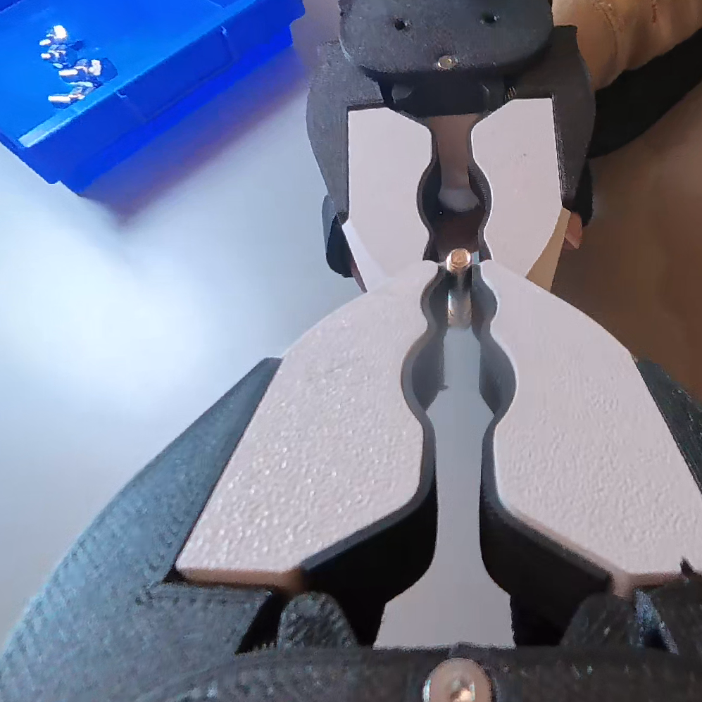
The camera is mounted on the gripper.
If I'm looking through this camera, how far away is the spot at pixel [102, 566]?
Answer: 7.3 centimetres
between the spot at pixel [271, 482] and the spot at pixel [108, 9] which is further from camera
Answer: The spot at pixel [108, 9]
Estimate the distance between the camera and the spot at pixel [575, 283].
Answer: 27.3 centimetres
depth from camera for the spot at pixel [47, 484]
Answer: 30.1 centimetres
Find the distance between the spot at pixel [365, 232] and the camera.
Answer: 16.7 centimetres
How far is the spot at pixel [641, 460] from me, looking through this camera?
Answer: 7.2 centimetres
